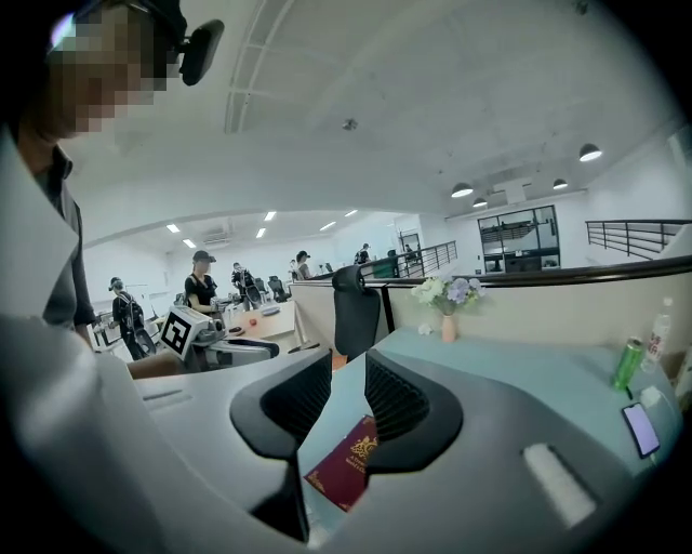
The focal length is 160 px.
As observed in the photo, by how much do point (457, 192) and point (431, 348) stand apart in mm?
3855

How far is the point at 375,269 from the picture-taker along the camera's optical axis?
3447mm

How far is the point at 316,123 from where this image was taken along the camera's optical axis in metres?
2.079

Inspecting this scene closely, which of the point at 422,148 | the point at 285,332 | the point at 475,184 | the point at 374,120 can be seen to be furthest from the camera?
the point at 475,184

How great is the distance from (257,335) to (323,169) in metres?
2.701

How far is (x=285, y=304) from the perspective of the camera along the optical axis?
2.170m

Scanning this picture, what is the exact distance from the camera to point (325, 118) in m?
1.999

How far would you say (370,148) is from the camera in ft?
9.604

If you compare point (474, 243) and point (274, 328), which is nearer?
point (274, 328)

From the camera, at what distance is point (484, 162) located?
3.215 m

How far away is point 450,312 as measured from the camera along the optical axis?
62.3 centimetres

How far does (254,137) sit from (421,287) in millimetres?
2893

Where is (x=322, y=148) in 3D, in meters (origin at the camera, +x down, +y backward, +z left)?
(-2.138, -2.486, 0.444)

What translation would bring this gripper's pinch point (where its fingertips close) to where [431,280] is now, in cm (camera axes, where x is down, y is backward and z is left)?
(-0.4, -53.4, -36.3)

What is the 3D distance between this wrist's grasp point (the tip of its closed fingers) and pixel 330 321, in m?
1.569

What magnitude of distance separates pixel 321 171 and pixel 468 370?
10.085 feet

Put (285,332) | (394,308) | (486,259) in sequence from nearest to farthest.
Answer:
(394,308) < (285,332) < (486,259)

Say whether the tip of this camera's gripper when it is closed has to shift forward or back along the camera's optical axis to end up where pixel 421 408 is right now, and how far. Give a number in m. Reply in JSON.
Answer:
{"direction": "back", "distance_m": 0.055}

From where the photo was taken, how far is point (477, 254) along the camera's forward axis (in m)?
5.794

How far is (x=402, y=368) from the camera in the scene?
7.4 cm

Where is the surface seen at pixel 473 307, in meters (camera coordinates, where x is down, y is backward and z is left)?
(0.166, -0.586, -0.537)

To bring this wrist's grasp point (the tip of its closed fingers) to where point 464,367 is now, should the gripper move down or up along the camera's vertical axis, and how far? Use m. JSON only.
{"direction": "down", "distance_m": 0.297}

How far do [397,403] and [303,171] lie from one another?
115.90 inches

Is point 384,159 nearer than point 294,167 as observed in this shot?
No

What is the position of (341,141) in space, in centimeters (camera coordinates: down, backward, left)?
(-240.9, -259.6, 12.4)

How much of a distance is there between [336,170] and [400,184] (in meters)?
1.930

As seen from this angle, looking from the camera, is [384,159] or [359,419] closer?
[359,419]
